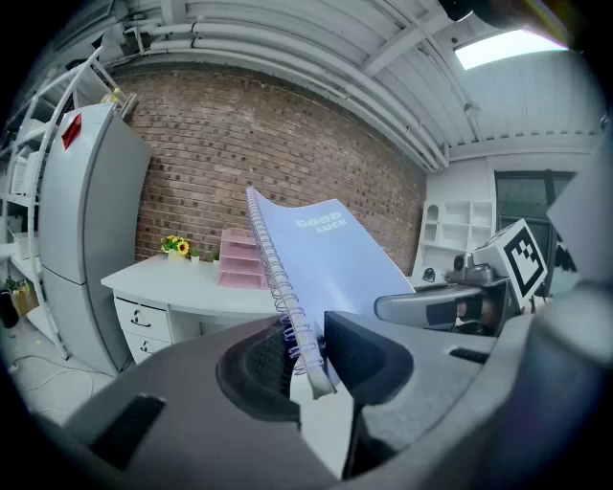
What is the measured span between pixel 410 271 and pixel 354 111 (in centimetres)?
236.3

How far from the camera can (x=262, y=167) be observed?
1.014 meters

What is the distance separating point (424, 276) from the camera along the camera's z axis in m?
1.744

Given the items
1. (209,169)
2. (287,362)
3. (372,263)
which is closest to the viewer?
(287,362)

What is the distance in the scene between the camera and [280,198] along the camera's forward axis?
110.5 cm

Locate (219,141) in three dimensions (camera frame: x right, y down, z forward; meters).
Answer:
(-0.665, -0.765, 0.847)

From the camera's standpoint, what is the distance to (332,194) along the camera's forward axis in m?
1.292

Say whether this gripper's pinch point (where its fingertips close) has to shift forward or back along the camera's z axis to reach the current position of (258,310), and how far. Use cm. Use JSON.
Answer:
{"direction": "forward", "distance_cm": 44.9}

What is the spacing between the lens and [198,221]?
88.6cm

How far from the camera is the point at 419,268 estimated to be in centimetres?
189.4

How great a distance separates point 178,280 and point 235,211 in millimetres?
602

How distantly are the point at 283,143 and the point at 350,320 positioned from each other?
131.8 centimetres

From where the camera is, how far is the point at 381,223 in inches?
63.45

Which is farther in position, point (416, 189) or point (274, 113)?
point (416, 189)

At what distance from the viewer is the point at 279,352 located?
0.247 feet

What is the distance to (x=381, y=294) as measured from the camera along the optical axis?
13.9 cm

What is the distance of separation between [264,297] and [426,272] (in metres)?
2.195

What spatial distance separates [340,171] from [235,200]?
3.213 ft

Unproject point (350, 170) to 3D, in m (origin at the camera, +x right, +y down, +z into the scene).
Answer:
(0.416, -0.730, 1.337)

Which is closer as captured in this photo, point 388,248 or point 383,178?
point 383,178

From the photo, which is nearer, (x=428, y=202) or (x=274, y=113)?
(x=274, y=113)

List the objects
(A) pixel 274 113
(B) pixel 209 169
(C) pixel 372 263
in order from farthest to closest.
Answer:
(A) pixel 274 113
(B) pixel 209 169
(C) pixel 372 263

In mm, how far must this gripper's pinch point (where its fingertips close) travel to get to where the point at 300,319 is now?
29

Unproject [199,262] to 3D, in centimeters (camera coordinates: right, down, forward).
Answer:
(-76.1, 13.8, 86.6)

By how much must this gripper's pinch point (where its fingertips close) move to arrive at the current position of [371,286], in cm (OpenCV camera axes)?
(5.8, -0.7, 3.4)

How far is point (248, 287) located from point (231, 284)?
0.093 meters

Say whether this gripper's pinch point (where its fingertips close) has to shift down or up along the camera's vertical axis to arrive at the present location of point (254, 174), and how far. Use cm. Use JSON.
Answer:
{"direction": "up", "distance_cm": 57.3}
